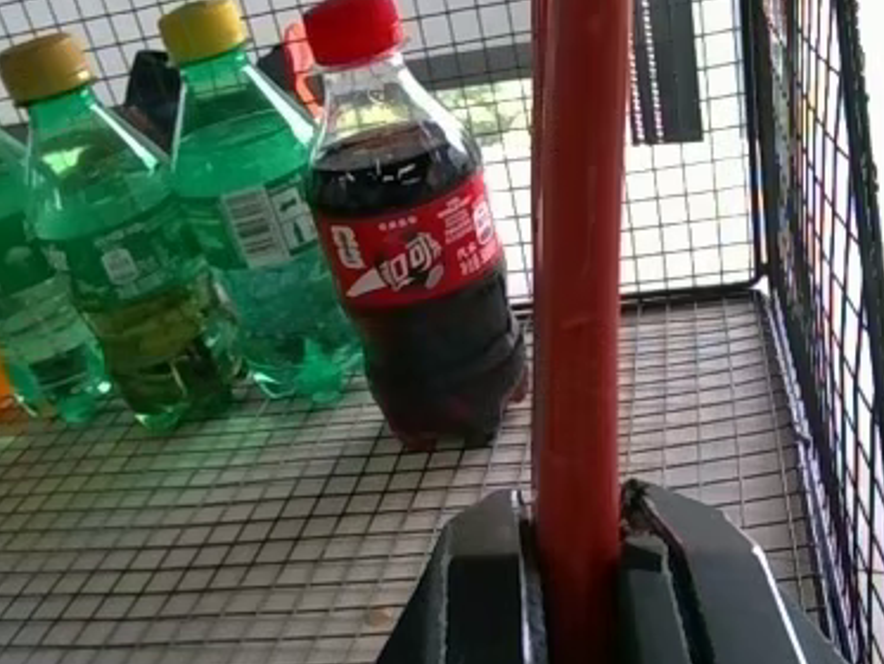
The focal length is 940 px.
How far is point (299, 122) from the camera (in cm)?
36.0
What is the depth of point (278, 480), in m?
0.357
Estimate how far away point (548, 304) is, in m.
0.076
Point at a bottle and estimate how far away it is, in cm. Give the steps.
Position in the image: (238, 141)
Endpoints: (210, 1), (293, 395)
Size in the image = √((293 − 210)² + (395 − 1)²) = 403 px
Real size ≈ 15.6 cm
Distance from the camera = focal length × real size ÷ size in the image = 940 × 15.6 ÷ 403 = 36.4 cm
